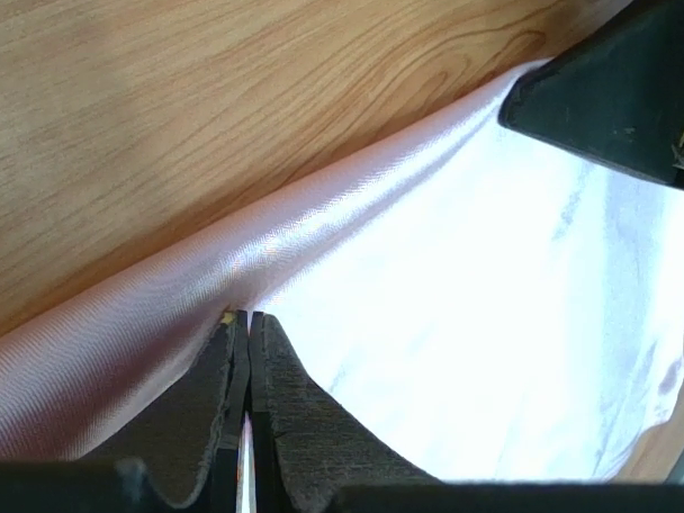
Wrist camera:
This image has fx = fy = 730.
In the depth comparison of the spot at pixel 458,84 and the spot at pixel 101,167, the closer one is the spot at pixel 101,167.
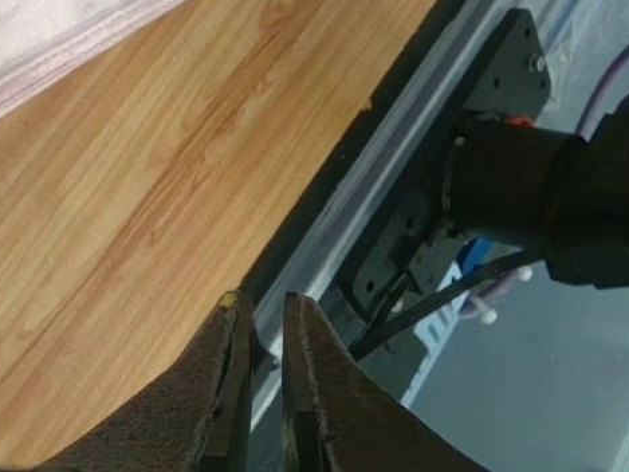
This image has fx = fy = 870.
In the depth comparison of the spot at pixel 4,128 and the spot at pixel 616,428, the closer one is the spot at pixel 4,128.
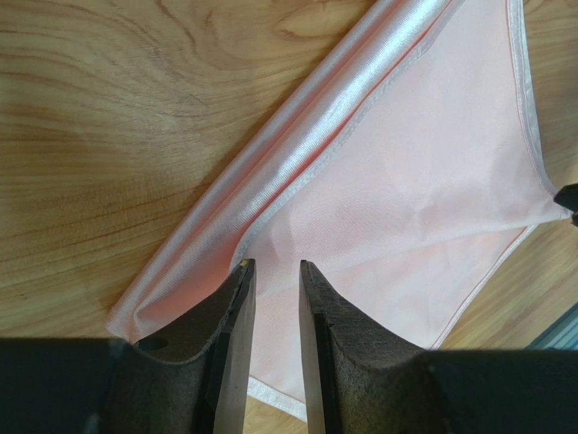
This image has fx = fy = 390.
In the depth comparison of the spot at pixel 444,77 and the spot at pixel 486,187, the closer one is the spot at pixel 444,77.
